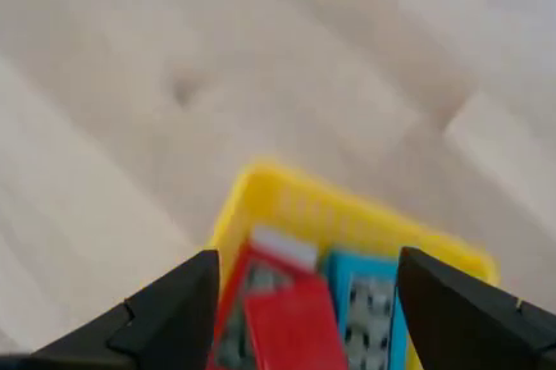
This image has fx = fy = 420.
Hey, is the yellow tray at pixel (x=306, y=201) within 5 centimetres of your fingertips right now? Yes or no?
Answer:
no
